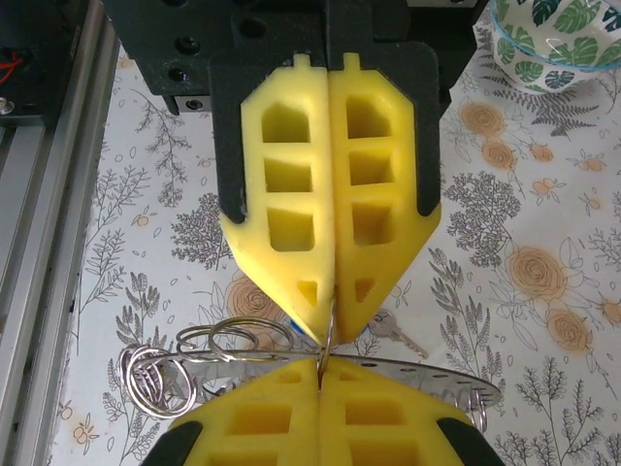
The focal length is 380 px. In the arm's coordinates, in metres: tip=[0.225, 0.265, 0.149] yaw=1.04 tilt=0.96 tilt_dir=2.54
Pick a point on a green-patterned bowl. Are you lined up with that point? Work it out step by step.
Green-patterned bowl: pixel (557, 43)
Spot straight below the gripper: (294, 417)
Offset right in the image ≈ 0.253 m
Offset up in the image ≈ 0.324 m
Image right, in the arm's axes = (cos(yaw), sin(yaw)) = (cos(1.04), sin(1.04)) = (0.506, 0.862)
Image up, in the arm's axes = (-sin(yaw), cos(yaw)) = (-0.862, 0.506)
Move = offset right × image right + offset up × image up = 0.253 × (0.506, 0.862) + 0.324 × (-0.862, 0.506) = (-0.151, 0.382) m
Goal = tip + move = (0.225, 0.265) + (-0.151, 0.382) = (0.074, 0.647) m
Length of the move = √((-0.151)² + 0.382²) = 0.411 m
Lined up (within 0.02 m)? 0.411 ≥ 0.02, so no
